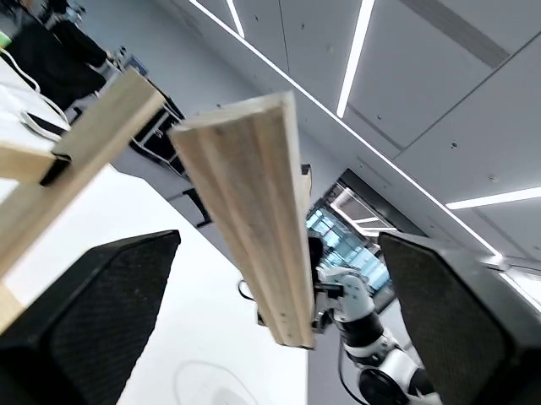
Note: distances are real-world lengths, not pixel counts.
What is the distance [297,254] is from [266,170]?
2.30 inches

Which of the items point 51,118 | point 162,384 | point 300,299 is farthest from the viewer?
point 51,118

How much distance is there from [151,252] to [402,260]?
0.253 feet

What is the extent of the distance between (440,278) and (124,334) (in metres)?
0.079

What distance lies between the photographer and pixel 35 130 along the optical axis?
545 millimetres

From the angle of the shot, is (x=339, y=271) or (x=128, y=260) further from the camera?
(x=339, y=271)

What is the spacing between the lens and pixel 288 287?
0.162m

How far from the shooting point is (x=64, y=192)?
208 millimetres

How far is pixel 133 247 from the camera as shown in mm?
69

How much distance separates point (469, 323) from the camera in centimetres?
5.1

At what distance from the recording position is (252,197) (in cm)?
10.5

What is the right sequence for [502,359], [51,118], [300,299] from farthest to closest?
[51,118]
[300,299]
[502,359]

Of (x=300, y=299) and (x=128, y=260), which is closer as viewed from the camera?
(x=128, y=260)

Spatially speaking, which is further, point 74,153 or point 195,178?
point 74,153

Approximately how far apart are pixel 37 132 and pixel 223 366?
619 millimetres

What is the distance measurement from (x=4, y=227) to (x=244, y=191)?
225mm

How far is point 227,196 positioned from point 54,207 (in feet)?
0.622

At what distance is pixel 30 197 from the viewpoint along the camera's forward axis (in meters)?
0.204

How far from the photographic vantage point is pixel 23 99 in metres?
0.628

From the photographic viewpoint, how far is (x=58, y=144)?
0.208 metres

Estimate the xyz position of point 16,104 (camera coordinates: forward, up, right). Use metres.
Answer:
(0.584, 0.270, -0.602)

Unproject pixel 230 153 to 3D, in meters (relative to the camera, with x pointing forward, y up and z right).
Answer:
(0.091, 0.024, -0.016)

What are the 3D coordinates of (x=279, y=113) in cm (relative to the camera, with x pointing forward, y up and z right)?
(8.1, 3.4, 0.1)
